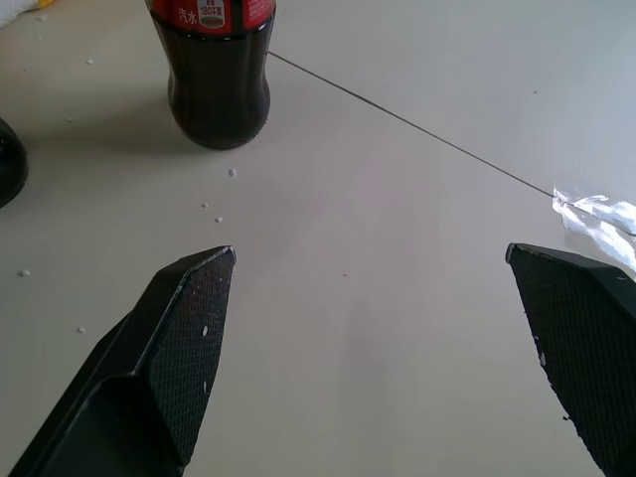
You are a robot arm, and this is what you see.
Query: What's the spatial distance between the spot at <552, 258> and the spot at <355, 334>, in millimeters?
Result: 119
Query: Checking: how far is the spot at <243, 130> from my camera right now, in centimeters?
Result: 22.5
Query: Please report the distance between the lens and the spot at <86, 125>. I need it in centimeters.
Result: 21.7
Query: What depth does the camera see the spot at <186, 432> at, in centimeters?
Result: 6.7
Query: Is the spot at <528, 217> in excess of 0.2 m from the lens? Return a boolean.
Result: true
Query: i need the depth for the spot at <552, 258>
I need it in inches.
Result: 3.2
